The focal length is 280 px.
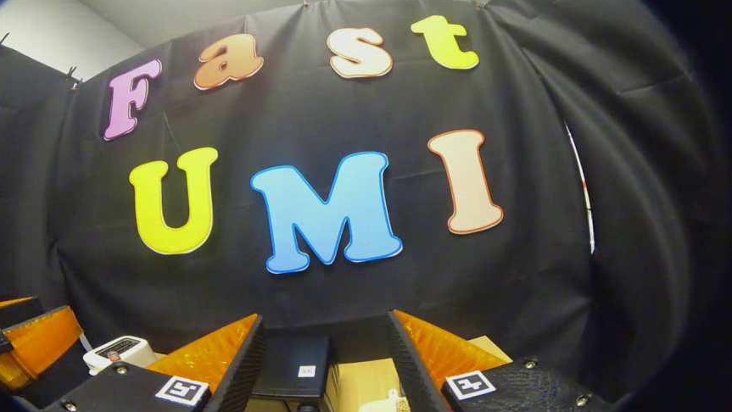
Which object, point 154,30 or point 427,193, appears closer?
point 427,193

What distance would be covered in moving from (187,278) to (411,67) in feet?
3.156

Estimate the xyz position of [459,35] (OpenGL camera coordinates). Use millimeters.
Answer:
(370, 681, -751)

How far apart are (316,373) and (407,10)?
4.112 feet

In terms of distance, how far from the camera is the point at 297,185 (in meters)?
0.663

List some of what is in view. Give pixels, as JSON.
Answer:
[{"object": "white toaster", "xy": [118, 352]}]

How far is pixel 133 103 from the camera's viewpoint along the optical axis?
24.25 inches

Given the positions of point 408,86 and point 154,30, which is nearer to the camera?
point 408,86

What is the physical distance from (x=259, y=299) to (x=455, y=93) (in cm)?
86.4

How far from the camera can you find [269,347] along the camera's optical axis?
494 millimetres

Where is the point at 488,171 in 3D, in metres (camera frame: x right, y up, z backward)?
(0.351, 0.107, -0.708)

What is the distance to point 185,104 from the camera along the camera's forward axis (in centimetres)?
64.0

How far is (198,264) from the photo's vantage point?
620 millimetres

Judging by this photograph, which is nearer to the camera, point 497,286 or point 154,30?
point 497,286

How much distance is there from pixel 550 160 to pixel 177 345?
4.312 ft

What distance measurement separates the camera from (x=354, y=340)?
0.660 m

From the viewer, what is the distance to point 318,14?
740 millimetres

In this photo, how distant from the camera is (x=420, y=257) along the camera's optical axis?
2.244ft
